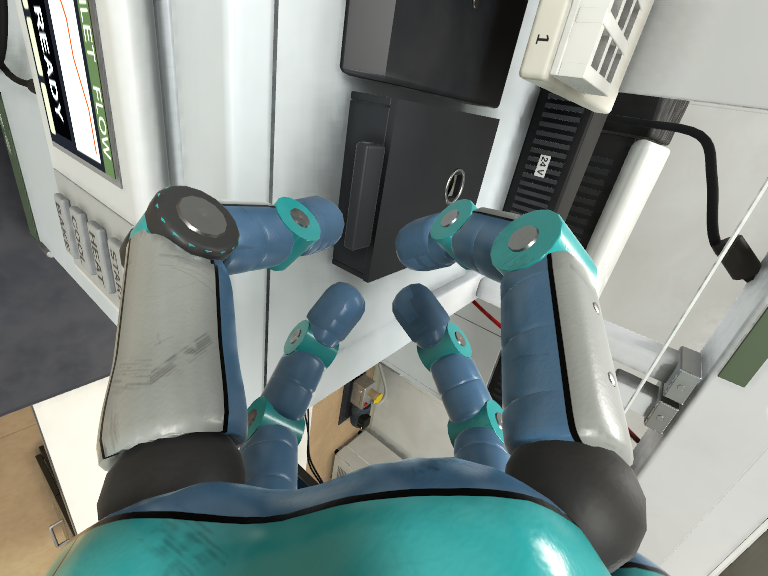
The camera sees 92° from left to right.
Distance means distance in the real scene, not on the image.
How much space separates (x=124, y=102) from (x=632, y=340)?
43.0cm

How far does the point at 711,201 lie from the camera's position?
33.8 centimetres

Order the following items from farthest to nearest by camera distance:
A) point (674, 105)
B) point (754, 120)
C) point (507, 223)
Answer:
point (754, 120) → point (674, 105) → point (507, 223)

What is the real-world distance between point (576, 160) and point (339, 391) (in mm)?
2787

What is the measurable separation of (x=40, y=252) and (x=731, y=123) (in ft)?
7.52

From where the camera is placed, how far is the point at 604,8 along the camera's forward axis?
0.16 metres

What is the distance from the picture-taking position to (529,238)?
69mm

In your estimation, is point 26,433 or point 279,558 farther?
point 26,433

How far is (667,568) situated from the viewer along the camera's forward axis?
0.37m

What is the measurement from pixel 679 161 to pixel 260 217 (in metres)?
2.20

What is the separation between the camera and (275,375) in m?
0.12

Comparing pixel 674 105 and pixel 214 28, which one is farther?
pixel 674 105

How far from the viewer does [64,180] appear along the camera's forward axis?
0.25 metres

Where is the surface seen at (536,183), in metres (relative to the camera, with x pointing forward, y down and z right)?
(0.409, -0.115, 0.168)

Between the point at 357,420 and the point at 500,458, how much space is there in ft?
10.37

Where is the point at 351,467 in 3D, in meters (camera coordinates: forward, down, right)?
(3.167, 1.532, -0.277)

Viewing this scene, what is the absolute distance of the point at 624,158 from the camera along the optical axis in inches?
30.24

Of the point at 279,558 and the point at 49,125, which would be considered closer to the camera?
the point at 279,558

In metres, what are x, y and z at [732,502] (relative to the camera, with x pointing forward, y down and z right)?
(0.322, 0.186, 0.303)

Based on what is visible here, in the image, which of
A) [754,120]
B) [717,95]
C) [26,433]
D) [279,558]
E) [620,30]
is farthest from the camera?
[754,120]

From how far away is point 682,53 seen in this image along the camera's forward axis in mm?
272

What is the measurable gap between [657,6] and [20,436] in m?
1.93

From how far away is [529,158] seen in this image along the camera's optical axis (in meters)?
0.40
